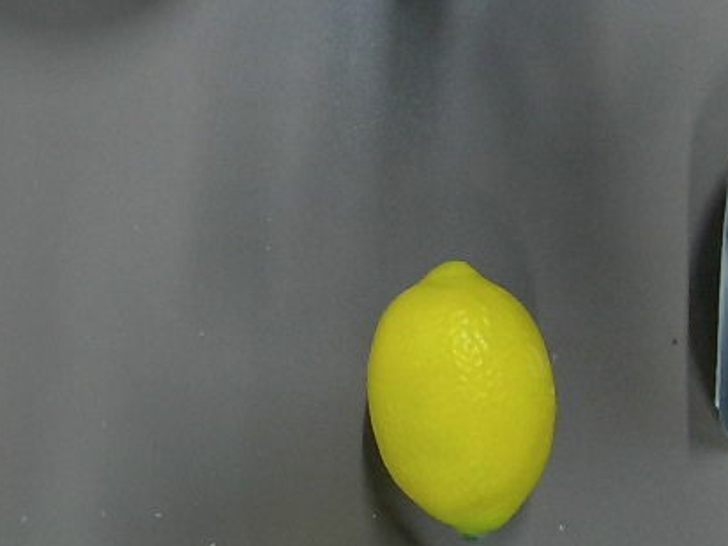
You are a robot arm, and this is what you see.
**What distance is point (603, 133) from the camera at? Give it in m. Digits only.**
0.339

**From this vantage point, how far off is point (483, 0)? Give it in m. Digits only.**
0.346

**Is point (651, 152) in excess of 0.14 meters from the lens? (Y/N)**
Y

**If I drew a straight line from point (73, 177) to point (483, 0), how long would it be? Give it in m. Digits only.**
0.189

**What depth would a depth sensor at the camera report for point (20, 446)? Give it in m. Digits only.**
0.328

**Compute the depth of point (82, 214) in camera coordinates. Give it in m. Digits only.**
0.338

**Depth estimate for point (80, 426), please. Give it in m. Digits only.**
0.328

